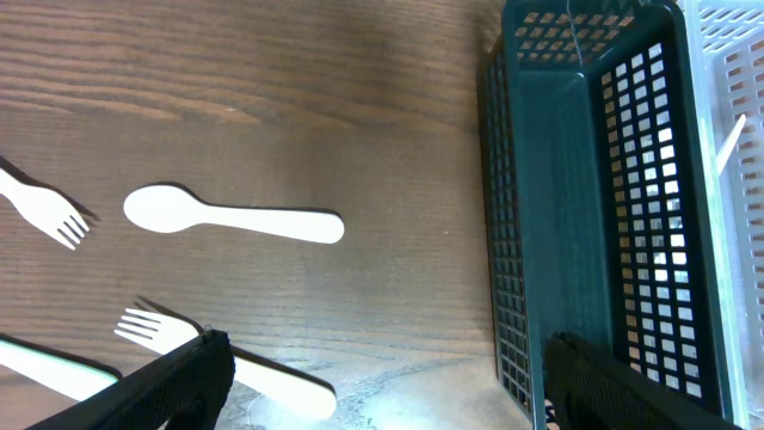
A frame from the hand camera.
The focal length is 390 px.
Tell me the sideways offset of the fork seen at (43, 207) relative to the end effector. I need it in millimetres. 243 mm to the left.
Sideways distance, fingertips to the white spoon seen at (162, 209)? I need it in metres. 0.164 m to the left.
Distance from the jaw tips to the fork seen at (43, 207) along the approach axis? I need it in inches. 6.9 in.
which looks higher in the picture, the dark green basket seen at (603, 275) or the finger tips The dark green basket seen at (603, 275).
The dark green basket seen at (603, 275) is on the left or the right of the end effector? Right.
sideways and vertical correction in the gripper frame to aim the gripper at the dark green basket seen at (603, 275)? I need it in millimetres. 183 mm to the right, 115 mm down.
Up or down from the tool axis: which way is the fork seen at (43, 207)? Down.
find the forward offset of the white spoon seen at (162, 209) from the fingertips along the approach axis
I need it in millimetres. 187 mm.
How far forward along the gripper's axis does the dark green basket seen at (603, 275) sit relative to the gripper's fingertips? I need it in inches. 7.8 in.
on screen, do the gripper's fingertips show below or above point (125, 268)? Below.
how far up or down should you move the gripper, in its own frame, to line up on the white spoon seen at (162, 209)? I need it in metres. 0.050 m down.
